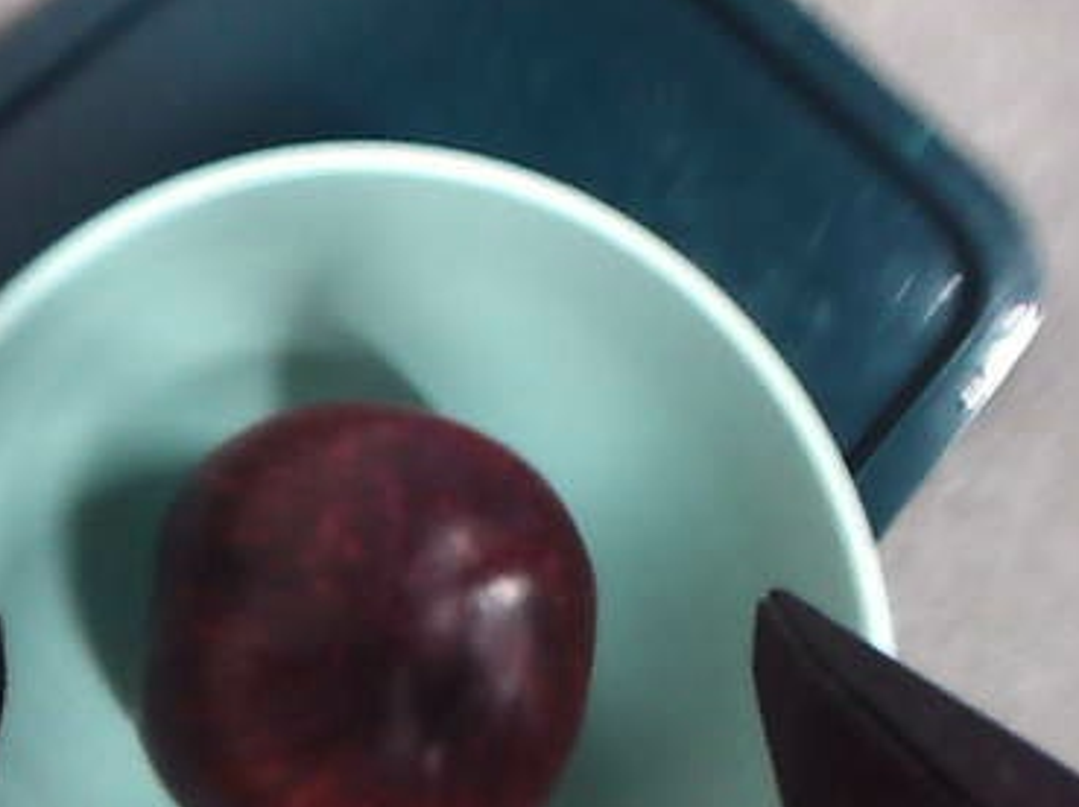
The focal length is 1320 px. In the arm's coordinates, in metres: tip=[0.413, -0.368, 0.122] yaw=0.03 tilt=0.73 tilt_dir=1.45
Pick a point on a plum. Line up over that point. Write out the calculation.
Plum: at (369, 647)
Where the gripper would land: (361, 669)
Offset right in the image: about 0.001 m
Offset up in the image: about 0.002 m
Image right, in the arm's axes = (cos(yaw), sin(yaw)) = (cos(0.03), sin(0.03)) = (1.000, 0.030)
Image up, in the arm's axes = (-sin(yaw), cos(yaw)) = (-0.030, 1.000)
Move = offset right * image right + offset up * image up = 0.001 * (1.000, 0.030) + 0.002 * (-0.030, 1.000) = (0.001, 0.002) m
New position = tip + move = (0.413, -0.368) + (0.001, 0.002) = (0.414, -0.366) m
Distance to move = sqrt(0.001^2 + 0.002^2) = 0.002 m
Already lined up (within 0.02 m)? 0.002 < 0.02, so yes
